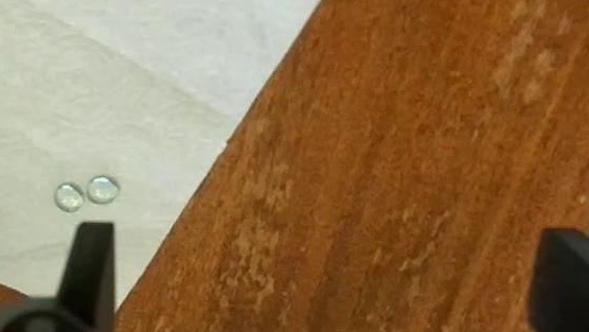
(1) depth check: the spot at column 533, row 215 beyond the spot at column 121, row 33? Format: JSON
Solution: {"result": true}
(2) depth check: the spot at column 500, row 128 beyond the spot at column 13, row 31? Format: JSON
Solution: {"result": true}
(3) How far from the camera would you say the spot at column 231, row 187 is in inches? Format: JSON
Solution: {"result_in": 19.7}
